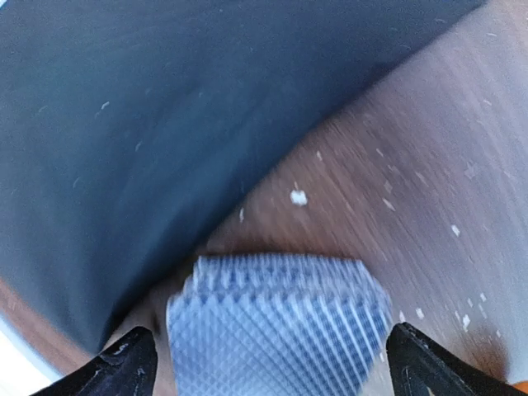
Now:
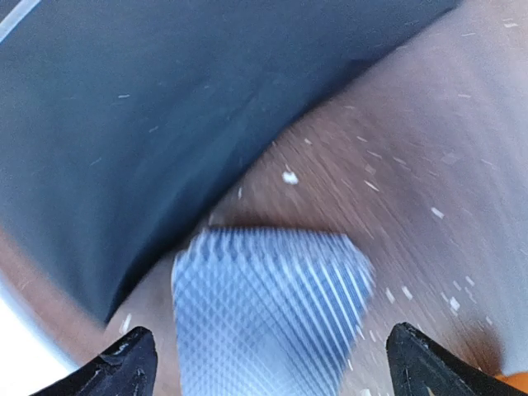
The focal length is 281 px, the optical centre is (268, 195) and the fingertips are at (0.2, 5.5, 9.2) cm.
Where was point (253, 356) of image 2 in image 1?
[257, 390]
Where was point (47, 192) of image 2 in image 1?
[26, 215]
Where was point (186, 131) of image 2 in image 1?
[179, 148]
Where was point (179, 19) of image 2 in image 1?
[169, 14]
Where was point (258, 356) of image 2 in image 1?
[263, 390]
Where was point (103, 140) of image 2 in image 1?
[84, 157]
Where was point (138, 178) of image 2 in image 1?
[124, 203]
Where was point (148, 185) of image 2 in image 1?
[136, 211]
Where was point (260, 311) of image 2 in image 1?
[265, 349]
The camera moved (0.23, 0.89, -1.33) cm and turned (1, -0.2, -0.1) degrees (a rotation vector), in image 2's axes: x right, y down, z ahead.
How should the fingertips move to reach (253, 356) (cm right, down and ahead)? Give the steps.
Same point in image 1: (257, 390)
Lens distortion: too large to triangulate
Depth ~ 8.2 cm
Right of the camera ~ -0.5 cm
Down from the camera ~ 5.3 cm
From the fingertips = (right, down, depth) - fingertips = (-0.5, 5.3, 8.2) - (0.2, 5.5, 9.2) = (-0.7, -0.2, -1.0) cm
Between the fingers? yes
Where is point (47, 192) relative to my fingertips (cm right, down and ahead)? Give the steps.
Same point in image 1: (26, 215)
Lens distortion: too large to triangulate
Depth ~ 8.2 cm
Right of the camera ~ -8.2 cm
Down from the camera ~ -0.1 cm
From the fingertips = (right, down, depth) - fingertips = (-8.2, -0.1, 8.2) - (0.2, 5.5, 9.2) = (-8.4, -5.6, -1.0) cm
Between the fingers? no
